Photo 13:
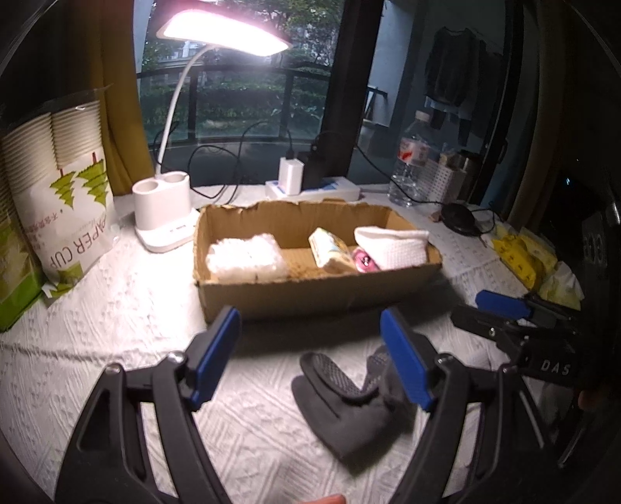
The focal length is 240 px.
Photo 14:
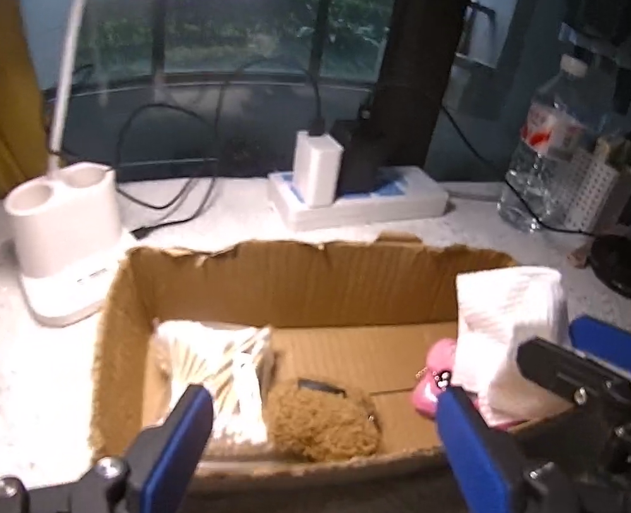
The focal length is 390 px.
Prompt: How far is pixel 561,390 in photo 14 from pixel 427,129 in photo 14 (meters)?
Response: Approximately 0.441 meters.

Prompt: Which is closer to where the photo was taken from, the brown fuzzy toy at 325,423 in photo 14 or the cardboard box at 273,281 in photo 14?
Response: That's the brown fuzzy toy.

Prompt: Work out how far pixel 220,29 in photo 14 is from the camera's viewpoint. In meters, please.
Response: Approximately 0.393 meters.

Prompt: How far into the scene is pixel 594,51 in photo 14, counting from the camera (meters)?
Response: About 1.153 meters from the camera.

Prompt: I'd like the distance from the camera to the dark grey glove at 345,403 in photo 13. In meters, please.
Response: It's 0.160 meters away.

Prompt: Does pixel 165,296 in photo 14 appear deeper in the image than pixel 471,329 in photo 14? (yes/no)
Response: Yes

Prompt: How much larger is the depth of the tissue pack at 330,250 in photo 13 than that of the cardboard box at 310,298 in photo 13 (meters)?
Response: by 0.056 meters

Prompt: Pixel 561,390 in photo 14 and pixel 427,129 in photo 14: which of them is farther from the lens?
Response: Pixel 427,129 in photo 14 is further.

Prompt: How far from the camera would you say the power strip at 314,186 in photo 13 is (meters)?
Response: About 0.439 meters.

